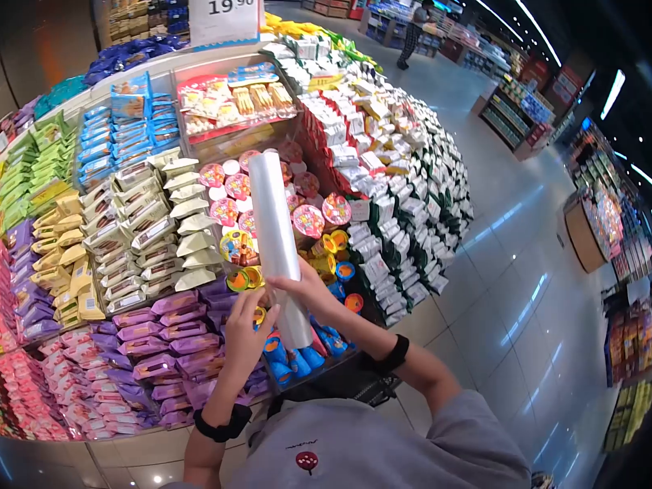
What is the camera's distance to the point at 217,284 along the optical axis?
0.480m

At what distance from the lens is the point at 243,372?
0.309 meters

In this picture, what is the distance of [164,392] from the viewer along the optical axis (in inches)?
16.45

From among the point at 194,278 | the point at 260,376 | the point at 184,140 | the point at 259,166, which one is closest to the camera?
the point at 259,166

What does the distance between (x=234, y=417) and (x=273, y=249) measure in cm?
29.2

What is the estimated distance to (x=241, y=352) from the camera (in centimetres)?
31.1

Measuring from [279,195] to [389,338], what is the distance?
27.4cm

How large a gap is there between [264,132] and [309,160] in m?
0.150

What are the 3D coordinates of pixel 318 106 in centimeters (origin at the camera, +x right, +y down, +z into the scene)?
(-1.2, -35.6, 57.7)

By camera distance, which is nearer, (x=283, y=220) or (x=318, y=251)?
(x=283, y=220)

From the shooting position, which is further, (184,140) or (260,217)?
(184,140)

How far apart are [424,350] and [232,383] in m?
0.291

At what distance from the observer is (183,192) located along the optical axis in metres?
0.430

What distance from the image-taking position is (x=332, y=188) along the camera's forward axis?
2.005 ft

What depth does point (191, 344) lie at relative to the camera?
42.8 cm

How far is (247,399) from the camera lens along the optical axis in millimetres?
463

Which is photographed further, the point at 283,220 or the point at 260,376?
the point at 260,376

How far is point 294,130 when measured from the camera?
0.653 metres

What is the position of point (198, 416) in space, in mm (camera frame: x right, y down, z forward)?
(-193, 271, 286)

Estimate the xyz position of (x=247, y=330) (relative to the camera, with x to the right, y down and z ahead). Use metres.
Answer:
(-0.107, 0.119, 0.321)

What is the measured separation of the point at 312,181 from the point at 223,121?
277mm

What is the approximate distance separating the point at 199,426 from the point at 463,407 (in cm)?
37.2

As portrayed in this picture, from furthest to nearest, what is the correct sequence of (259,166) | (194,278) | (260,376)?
(260,376) > (194,278) > (259,166)
